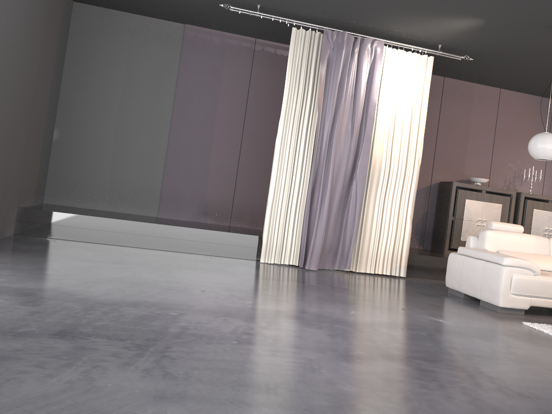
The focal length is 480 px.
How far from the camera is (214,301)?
339 cm

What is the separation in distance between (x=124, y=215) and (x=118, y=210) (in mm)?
463

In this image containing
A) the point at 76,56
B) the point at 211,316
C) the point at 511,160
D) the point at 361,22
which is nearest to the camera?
the point at 211,316

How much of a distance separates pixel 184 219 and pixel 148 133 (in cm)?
126

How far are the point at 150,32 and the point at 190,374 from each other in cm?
552

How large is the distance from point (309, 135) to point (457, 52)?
233 centimetres

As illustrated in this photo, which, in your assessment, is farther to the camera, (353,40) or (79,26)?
(79,26)

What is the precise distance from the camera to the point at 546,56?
598 centimetres

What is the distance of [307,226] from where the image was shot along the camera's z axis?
558cm

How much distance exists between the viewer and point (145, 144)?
6.52m

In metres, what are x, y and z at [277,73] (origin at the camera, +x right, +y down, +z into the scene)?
(0.02, -1.58, 6.88)

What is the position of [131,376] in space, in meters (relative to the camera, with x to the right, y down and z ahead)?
(-0.58, 0.78, 1.92)

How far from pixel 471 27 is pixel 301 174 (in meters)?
2.56

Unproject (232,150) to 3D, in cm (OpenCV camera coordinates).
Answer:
(-61, -47, 674)

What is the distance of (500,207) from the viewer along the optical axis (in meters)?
7.16

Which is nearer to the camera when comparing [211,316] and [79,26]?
[211,316]

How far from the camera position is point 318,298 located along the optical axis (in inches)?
157

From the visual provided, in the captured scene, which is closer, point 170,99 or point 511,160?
point 170,99

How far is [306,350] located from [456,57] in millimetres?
4913

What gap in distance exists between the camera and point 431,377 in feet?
7.90

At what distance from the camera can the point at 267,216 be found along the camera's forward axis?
5.66 meters

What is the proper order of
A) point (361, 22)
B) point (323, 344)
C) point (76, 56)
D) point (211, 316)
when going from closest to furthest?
1. point (323, 344)
2. point (211, 316)
3. point (361, 22)
4. point (76, 56)

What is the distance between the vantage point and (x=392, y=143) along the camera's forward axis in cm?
601
